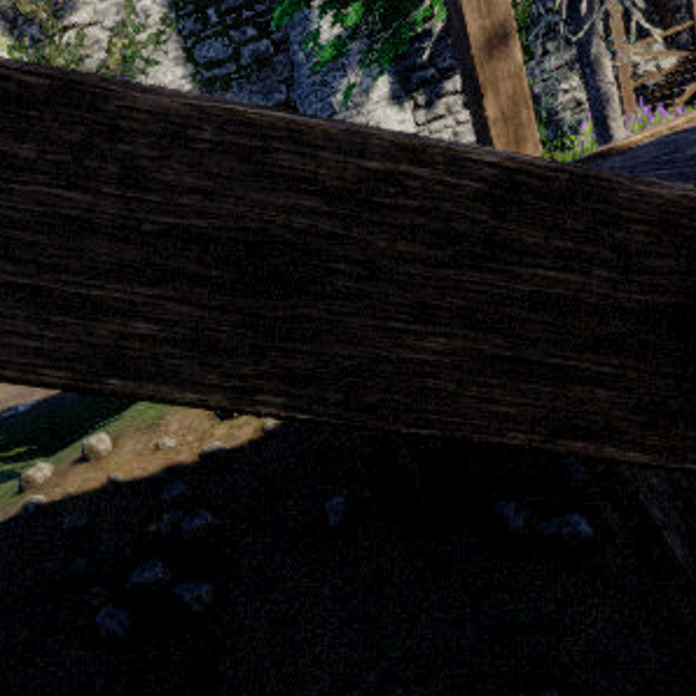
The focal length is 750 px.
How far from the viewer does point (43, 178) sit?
125 cm

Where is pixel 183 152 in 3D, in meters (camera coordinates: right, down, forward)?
(-0.28, -0.31, 1.30)

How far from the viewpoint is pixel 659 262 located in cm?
153

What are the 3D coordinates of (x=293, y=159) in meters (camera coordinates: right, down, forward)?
(-0.11, -0.30, 1.34)

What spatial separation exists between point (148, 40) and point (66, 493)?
22.9 m

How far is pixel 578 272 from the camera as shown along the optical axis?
4.91 feet

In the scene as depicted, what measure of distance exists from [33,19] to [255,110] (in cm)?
2763

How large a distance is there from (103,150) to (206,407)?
18.2 inches

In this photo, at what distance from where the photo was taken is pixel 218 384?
4.48 feet

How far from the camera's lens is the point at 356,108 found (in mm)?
24535

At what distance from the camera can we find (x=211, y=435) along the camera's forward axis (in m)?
6.22

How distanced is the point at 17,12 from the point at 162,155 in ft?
89.7

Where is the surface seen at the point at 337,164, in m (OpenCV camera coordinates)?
(-0.03, -0.29, 1.36)

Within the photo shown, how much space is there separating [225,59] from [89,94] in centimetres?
2725

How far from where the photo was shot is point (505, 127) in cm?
599

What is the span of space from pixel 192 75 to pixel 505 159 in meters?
27.1

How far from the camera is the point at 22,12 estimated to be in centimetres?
2465

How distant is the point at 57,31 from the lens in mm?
25338
